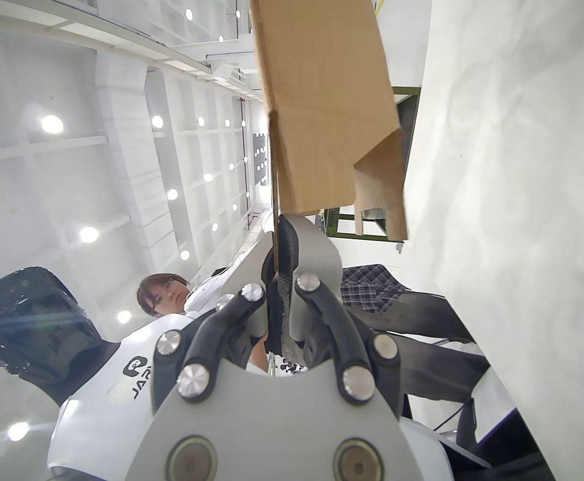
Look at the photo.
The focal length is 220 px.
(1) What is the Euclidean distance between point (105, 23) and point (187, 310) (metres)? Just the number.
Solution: 4.59
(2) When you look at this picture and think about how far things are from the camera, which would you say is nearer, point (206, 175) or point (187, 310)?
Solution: point (187, 310)
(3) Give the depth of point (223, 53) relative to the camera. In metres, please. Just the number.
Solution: 4.98
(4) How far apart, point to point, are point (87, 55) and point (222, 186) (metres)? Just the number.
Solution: 3.98
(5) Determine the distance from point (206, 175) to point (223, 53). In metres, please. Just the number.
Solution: 2.92
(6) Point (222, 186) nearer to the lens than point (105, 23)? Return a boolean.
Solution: False
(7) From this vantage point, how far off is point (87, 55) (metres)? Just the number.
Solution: 3.26
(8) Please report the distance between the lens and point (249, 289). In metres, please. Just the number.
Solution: 0.08
